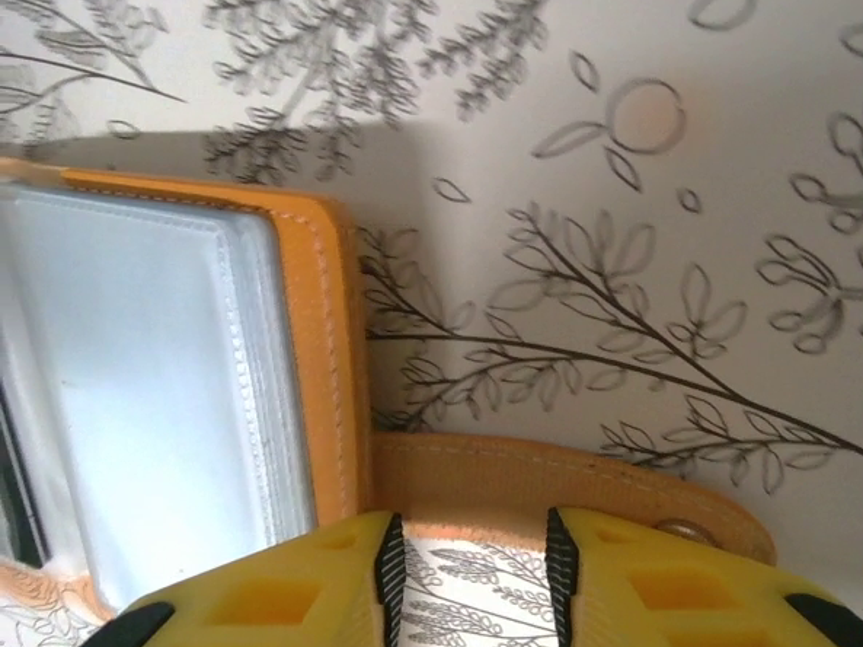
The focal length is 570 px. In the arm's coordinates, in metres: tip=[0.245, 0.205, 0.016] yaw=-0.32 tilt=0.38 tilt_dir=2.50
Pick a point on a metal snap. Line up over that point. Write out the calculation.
Metal snap: pixel (671, 526)
Going straight down, the gripper lands at: (481, 527)
Gap right in the picture ~ 0.029 m
Gap up in the picture ~ 0.007 m
Picture right, in the arm's axes = (cos(yaw), sin(yaw)) = (cos(-0.32), sin(-0.32)) = (0.949, -0.315)
Picture up, in the arm's axes = (-sin(yaw), cos(yaw)) = (0.315, 0.949)
Move = gap right * picture right + gap up * picture up = 0.029 * (0.949, -0.315) + 0.007 * (0.315, 0.949) = (0.030, -0.002) m
New position = tip + move = (0.245, 0.205) + (0.030, -0.002) = (0.275, 0.203) m
Distance to move = sqrt(0.030**2 + (-0.002)**2) = 0.030 m
Already lined up (within 0.02 m)? 0.030 >= 0.02, so no
